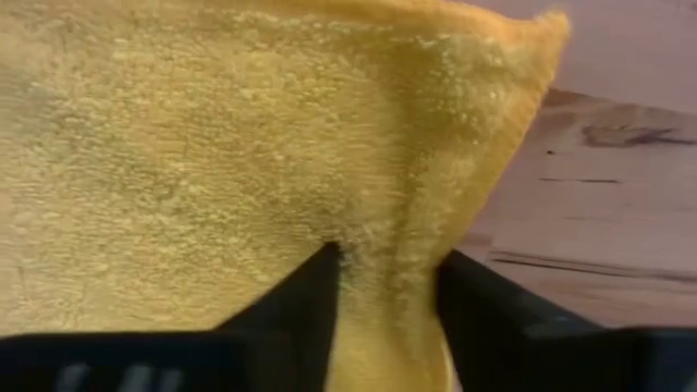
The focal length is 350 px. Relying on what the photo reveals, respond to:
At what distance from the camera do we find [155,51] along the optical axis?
3.56 inches

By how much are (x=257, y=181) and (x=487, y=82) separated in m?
0.065

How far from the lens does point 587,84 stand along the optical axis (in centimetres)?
7.8

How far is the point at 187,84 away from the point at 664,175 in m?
0.122

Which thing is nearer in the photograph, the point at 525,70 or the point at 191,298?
the point at 525,70

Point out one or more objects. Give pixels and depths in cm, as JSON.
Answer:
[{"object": "yellow towel", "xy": [219, 143], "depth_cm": 9.6}]

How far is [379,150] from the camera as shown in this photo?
95 mm

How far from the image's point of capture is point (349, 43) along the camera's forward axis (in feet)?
0.287

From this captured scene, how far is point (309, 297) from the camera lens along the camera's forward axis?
0.229ft

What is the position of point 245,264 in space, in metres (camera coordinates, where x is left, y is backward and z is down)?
(0.033, -0.106, 0.020)

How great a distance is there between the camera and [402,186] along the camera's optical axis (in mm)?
95

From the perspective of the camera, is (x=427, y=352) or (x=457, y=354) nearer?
(x=457, y=354)

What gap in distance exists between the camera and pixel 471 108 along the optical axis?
86mm

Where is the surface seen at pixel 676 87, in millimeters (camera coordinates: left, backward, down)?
(-73, -80, -25)

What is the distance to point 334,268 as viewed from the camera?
90 millimetres

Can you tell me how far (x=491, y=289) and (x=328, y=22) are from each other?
0.073 metres
